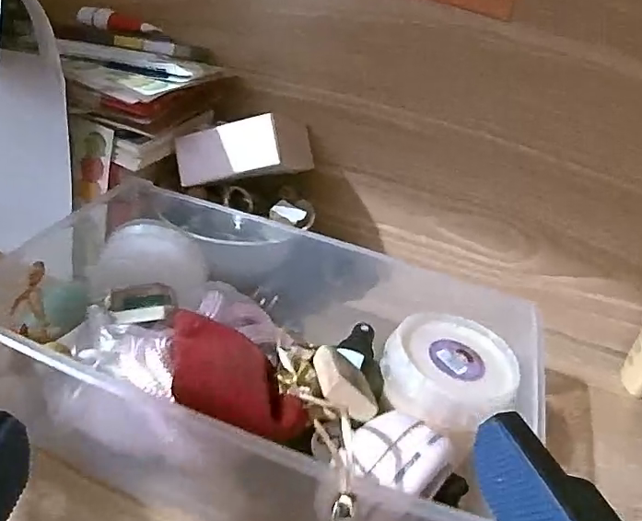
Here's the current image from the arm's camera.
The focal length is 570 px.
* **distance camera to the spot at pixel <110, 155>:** 339 millimetres.
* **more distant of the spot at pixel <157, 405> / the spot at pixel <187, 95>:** The spot at pixel <187, 95>.
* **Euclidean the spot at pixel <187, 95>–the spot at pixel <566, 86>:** 251 millimetres.
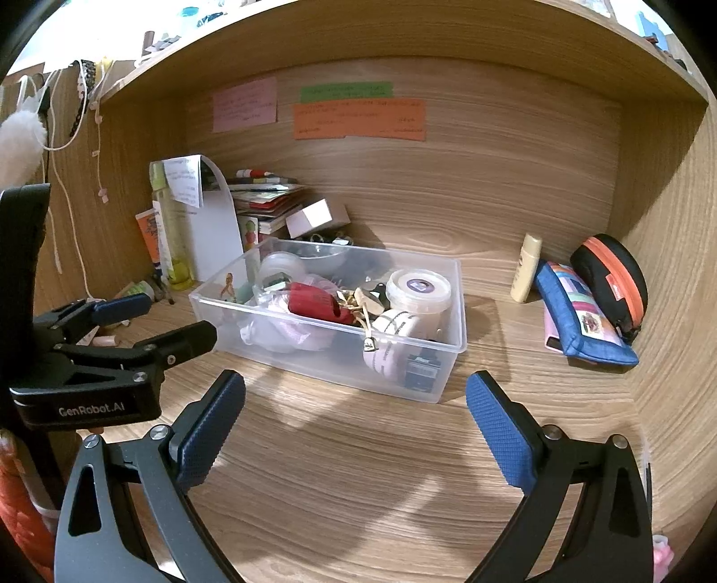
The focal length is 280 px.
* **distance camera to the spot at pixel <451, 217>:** 386 millimetres.
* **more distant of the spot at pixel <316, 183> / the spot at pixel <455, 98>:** The spot at pixel <316, 183>.
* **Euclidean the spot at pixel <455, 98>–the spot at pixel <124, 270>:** 601 millimetres.
